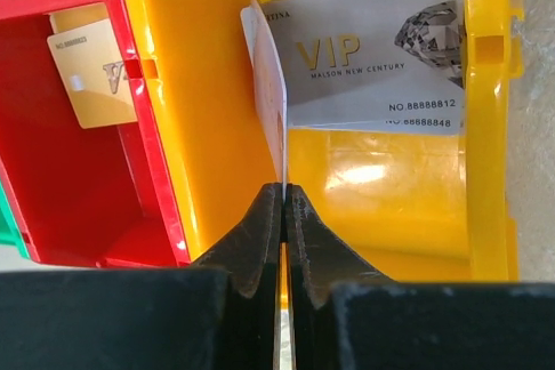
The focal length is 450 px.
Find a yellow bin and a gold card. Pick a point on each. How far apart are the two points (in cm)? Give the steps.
Yellow bin: at (415, 201), depth ≈ 22.1 cm
Gold card: at (86, 53), depth ≈ 23.5 cm
Difference in the image plane ≈ 18.5 cm
Depth difference = 23.5 - 22.1 = 1.4 cm
Straight-line distance = √(difference in the image plane² + depth difference²) = √(18.5² + 1.4²) = 18.6 cm
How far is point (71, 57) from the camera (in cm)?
24.1
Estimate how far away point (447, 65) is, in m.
0.16
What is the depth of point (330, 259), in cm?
8.3
